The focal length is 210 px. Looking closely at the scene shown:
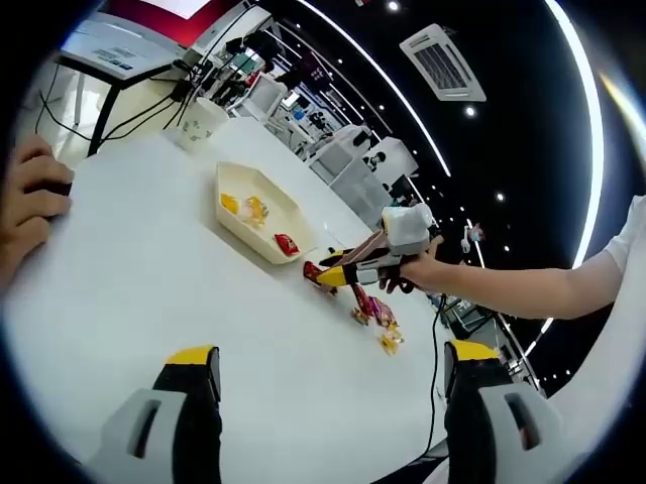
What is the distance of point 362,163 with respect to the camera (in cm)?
124.5

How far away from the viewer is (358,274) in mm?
318

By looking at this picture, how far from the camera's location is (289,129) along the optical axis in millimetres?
2378

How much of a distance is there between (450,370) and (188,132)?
0.418 m

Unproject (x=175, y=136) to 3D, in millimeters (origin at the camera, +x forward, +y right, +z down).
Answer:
(268, -275, -197)

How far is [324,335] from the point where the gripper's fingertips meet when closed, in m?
0.171

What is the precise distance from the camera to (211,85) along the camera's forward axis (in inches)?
103.95

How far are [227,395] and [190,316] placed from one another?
7.3cm

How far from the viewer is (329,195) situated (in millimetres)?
1001

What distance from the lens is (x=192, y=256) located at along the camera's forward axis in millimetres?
187

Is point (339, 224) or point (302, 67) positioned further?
point (302, 67)

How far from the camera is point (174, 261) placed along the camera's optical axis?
0.163 m

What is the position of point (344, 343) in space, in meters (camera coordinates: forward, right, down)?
(0.302, 0.024, 0.148)

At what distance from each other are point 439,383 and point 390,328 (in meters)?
0.333

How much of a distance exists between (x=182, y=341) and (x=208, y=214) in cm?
17.2

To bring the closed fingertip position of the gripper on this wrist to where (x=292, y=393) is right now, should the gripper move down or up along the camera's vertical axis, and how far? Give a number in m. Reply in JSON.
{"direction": "down", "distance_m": 0.094}

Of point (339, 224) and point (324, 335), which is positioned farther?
point (339, 224)

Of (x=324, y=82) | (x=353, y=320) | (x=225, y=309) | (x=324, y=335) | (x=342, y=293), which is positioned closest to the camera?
(x=225, y=309)

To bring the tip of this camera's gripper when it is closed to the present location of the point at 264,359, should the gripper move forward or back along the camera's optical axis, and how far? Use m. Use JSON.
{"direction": "forward", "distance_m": 0.054}

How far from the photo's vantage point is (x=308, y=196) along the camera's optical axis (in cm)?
68.6

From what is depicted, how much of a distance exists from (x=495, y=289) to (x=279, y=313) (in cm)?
32.5

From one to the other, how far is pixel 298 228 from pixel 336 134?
86.15 inches

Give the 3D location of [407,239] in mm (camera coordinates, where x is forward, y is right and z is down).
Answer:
(298, 115, -11)

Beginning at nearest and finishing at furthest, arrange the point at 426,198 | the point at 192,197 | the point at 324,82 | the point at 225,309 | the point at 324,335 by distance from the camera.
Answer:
the point at 225,309, the point at 192,197, the point at 324,335, the point at 324,82, the point at 426,198

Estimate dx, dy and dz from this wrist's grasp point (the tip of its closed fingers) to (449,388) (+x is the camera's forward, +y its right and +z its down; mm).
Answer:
(-54, 59, 16)

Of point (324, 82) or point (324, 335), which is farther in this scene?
point (324, 82)

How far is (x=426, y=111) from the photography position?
3130mm
